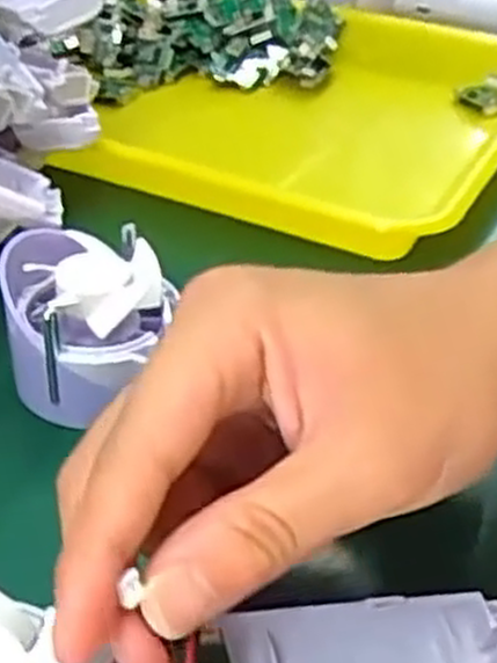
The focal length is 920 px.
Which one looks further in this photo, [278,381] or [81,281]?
[81,281]

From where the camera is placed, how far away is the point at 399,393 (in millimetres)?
205

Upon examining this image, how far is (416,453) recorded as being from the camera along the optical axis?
0.207 meters

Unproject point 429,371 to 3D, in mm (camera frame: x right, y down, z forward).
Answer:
(40, 10, 211)

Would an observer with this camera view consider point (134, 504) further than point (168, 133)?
No

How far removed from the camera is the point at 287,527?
0.645ft

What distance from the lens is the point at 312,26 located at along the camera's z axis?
600mm

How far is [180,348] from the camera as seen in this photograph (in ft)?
0.673

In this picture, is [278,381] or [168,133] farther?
[168,133]

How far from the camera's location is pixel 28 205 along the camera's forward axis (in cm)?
34.7

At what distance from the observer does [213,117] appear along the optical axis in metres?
0.571

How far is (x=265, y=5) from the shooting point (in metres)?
0.589

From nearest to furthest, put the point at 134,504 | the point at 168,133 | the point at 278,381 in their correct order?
the point at 134,504 < the point at 278,381 < the point at 168,133

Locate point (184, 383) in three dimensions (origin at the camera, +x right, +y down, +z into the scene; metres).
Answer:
(-0.014, 0.011, 0.201)

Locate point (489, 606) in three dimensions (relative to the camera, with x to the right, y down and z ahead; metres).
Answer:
(0.065, 0.075, 0.250)

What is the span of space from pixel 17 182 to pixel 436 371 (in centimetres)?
22.6

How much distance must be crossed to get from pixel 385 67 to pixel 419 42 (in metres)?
0.028

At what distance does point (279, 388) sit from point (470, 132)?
0.399 meters

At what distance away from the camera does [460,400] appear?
0.215 metres

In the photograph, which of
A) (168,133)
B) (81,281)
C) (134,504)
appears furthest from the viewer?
(168,133)

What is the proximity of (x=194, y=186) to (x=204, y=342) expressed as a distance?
247mm

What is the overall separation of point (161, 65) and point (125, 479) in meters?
0.427

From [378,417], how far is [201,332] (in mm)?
43
